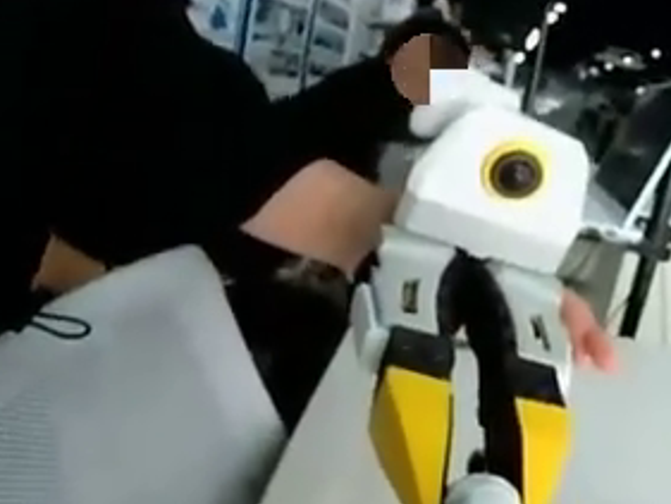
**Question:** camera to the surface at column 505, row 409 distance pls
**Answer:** 16.5 centimeters

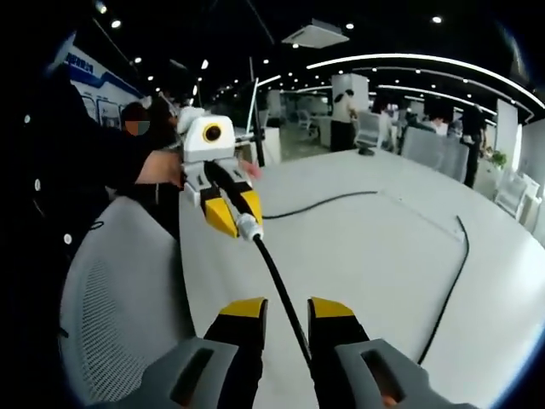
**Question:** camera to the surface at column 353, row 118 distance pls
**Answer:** 297.5 centimeters

